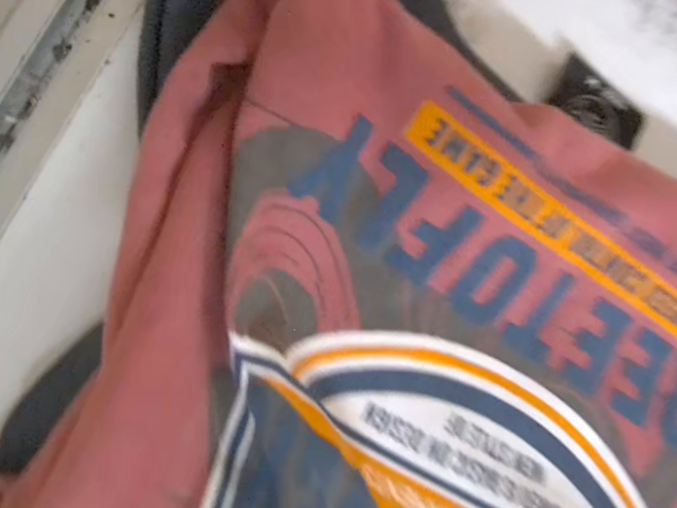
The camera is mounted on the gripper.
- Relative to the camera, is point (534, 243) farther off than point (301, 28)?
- Yes.
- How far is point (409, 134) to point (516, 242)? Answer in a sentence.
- The distance from point (409, 134) to point (516, 242) is 4.4 cm.
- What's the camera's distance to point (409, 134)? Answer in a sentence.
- The camera sees point (409, 134) at a depth of 17.2 cm.
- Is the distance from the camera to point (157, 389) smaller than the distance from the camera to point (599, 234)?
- Yes.
